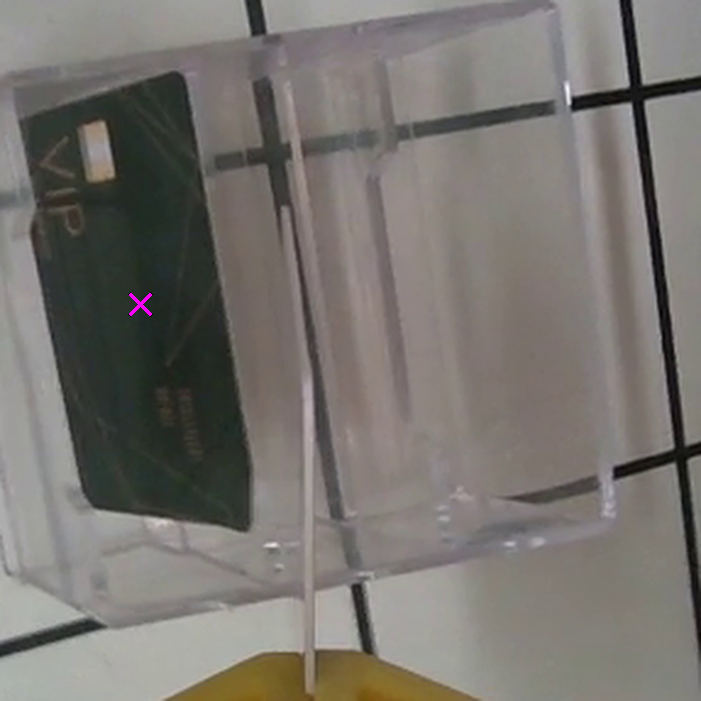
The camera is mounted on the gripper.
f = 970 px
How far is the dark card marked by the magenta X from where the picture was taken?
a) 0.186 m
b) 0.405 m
a) 0.186 m
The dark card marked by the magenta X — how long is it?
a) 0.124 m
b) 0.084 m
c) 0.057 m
b) 0.084 m
